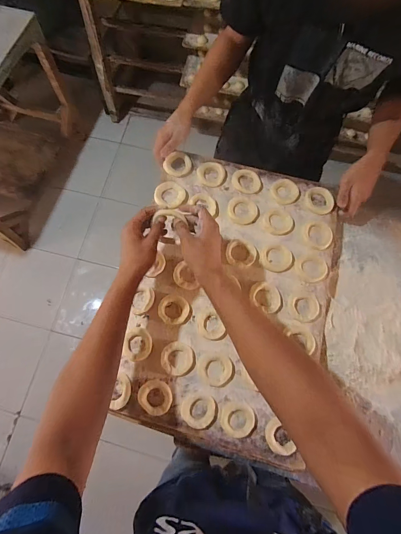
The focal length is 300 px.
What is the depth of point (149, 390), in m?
0.57
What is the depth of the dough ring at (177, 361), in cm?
59.9
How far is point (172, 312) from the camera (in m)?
0.63
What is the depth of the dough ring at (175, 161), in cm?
74.0
